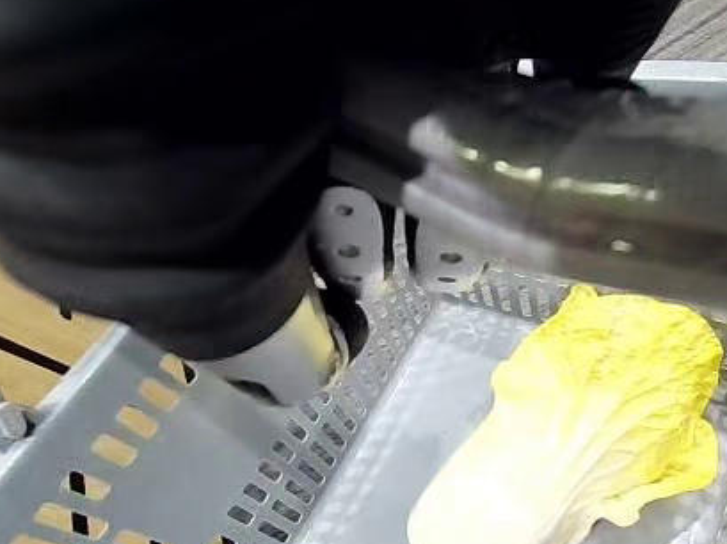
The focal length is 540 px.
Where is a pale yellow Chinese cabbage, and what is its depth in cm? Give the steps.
Location: (592, 418)
Edge pixels: (411, 512), (717, 343)
Span in the image = √((717 - 411)² + (512 - 343)²) = 350 px
True span ≈ 16.3 cm
Distance from the camera = focal length × true span / span in the image = 540 × 16.3 / 350 = 25.1 cm
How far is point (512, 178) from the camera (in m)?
0.058
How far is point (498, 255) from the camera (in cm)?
6.5
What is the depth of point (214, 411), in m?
0.254
